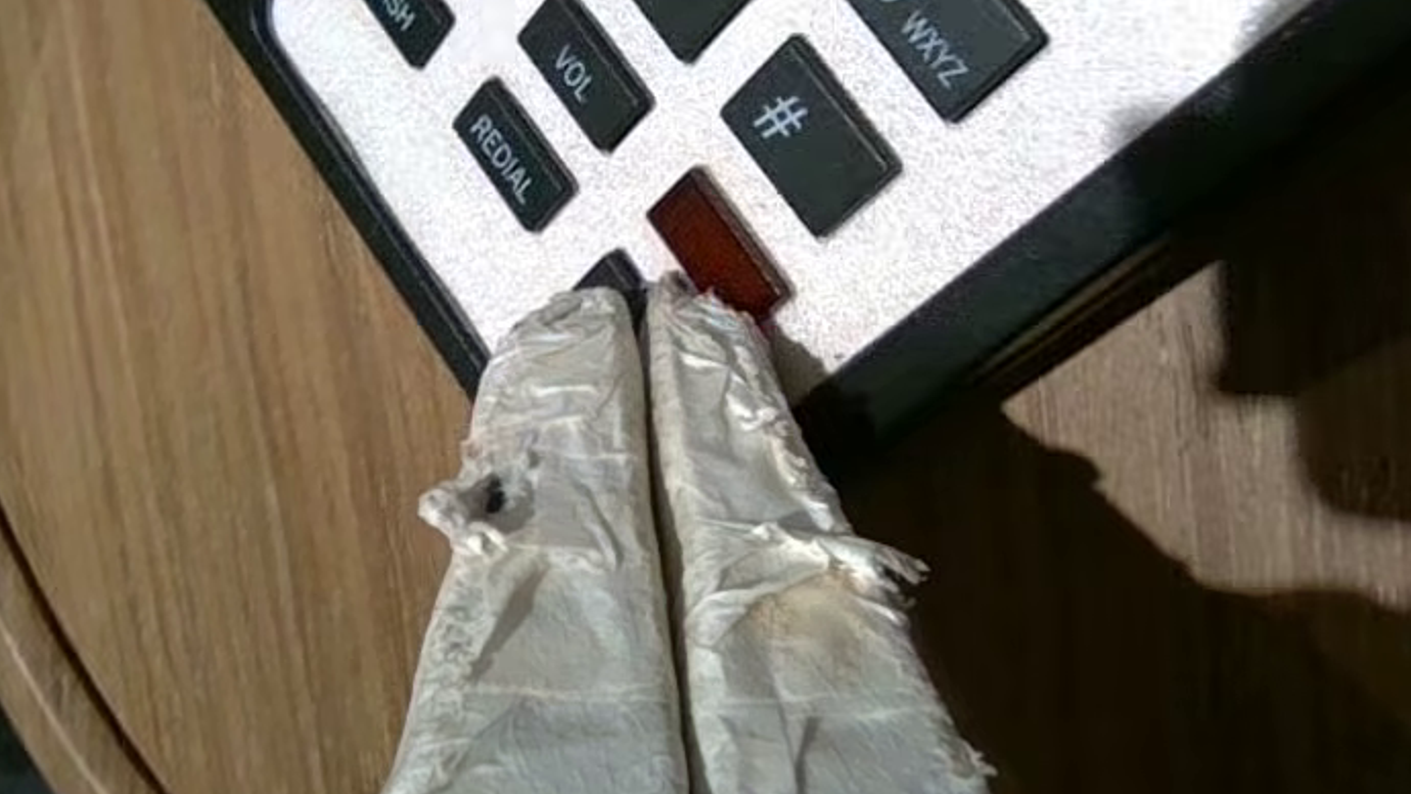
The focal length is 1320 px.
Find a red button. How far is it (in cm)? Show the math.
Location: (692, 215)
Opposite edges: (671, 189), (763, 317)
Apparent span = √((763 - 671)² + (317 - 189)²) = 158 px
Actual span ≈ 1.5 cm
Distance = focal length · actual span / apparent span = 1320 · 1.5 / 158 = 12.5 cm
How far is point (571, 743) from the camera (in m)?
0.077
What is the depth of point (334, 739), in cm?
21.6
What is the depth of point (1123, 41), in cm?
9.5
